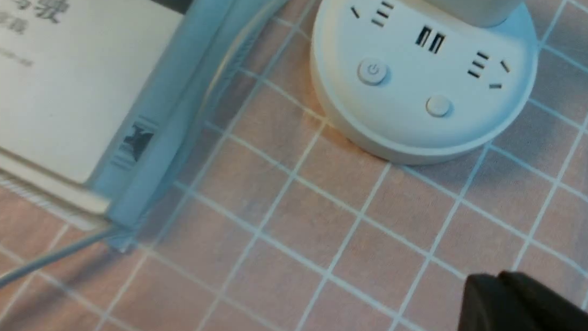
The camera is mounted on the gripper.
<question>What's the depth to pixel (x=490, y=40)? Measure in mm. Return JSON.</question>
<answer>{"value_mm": 285}</answer>
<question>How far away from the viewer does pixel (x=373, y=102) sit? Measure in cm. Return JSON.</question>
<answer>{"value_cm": 27.2}</answer>
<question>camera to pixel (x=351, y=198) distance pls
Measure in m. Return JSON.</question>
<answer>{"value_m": 0.290}</answer>
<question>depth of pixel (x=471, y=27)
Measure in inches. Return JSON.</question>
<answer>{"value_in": 11.3}</answer>
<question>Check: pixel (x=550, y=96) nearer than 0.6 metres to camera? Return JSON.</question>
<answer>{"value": true}</answer>
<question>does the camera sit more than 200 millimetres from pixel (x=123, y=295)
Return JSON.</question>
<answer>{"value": true}</answer>
